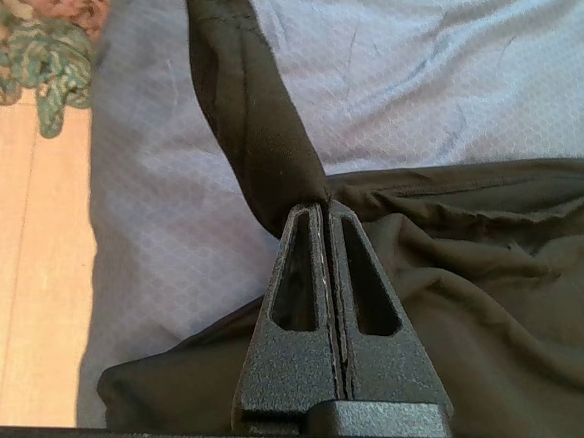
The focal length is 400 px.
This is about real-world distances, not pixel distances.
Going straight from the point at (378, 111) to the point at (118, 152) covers 17.9 cm.
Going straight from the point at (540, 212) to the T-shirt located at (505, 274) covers 5.9 cm.
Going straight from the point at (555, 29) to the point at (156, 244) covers 37.0 cm.
